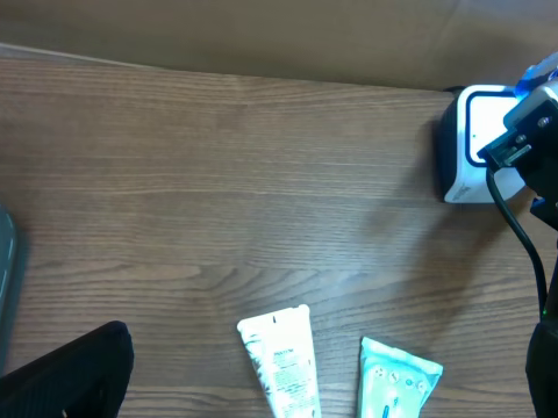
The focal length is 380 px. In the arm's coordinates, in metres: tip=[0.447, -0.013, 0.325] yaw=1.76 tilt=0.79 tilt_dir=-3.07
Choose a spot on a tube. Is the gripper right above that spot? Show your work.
Tube: at (277, 332)
Going straight down, the gripper lands at: (282, 338)
Error right in the image ≈ -0.006 m
Error up in the image ≈ 0.006 m
Image right, in the arm's axes = (cos(yaw), sin(yaw)) = (cos(1.76), sin(1.76)) = (-0.188, 0.982)
Image up, in the arm's axes = (-sin(yaw), cos(yaw)) = (-0.982, -0.188)
Move = error right × image right + error up × image up = -0.006 × (-0.188, 0.982) + 0.006 × (-0.982, -0.188) = (-0.005, -0.007) m
Target = tip + move = (0.447, -0.013) + (-0.005, -0.007) = (0.442, -0.020) m
Distance to move = √((-0.005)² + (-0.007)²) = 0.009 m
Lined up (within 0.02 m)? 0.009 < 0.02, so yes
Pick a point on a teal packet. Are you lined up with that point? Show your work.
Teal packet: at (400, 376)
Going straight down, the gripper lands at: (282, 338)
Error right in the image ≈ 0.122 m
Error up in the image ≈ -0.036 m
Image right, in the arm's axes = (cos(yaw), sin(yaw)) = (cos(1.76), sin(1.76)) = (-0.188, 0.982)
Image up, in the arm's axes = (-sin(yaw), cos(yaw)) = (-0.982, -0.188)
Move = error right × image right + error up × image up = 0.122 × (-0.188, 0.982) + (-0.036) × (-0.982, -0.188) = (0.012, 0.127) m
Target = tip + move = (0.447, -0.013) + (0.012, 0.127) = (0.459, 0.114) m
Distance to move = √(0.012² + 0.127²) = 0.128 m
Lined up (within 0.02 m)? 0.128 ≥ 0.02, so no
